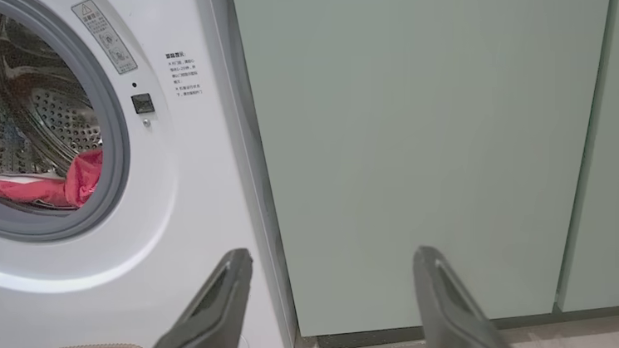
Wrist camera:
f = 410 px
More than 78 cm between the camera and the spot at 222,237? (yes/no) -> No
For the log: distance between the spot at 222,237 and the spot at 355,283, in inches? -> ~8.5 in
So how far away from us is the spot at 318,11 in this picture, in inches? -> Its depth is about 18.9 in.
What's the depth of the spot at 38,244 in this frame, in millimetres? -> Close to 625 mm.
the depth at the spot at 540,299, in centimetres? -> Close to 62.7 cm.
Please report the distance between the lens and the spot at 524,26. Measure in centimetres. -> Its depth is about 48.0 cm.
